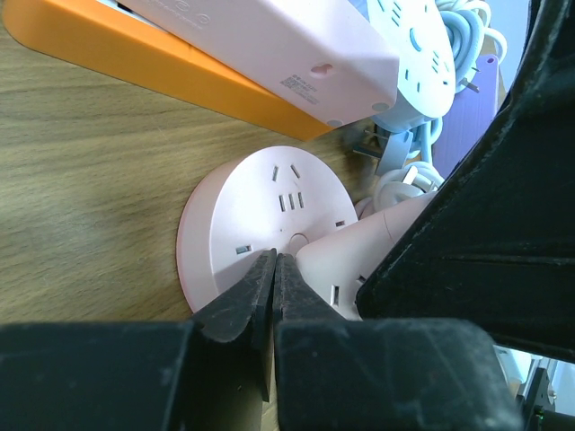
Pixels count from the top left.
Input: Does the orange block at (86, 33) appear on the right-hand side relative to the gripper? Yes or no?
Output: No.
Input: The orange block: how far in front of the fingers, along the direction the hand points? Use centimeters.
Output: Something like 4.4 centimeters.
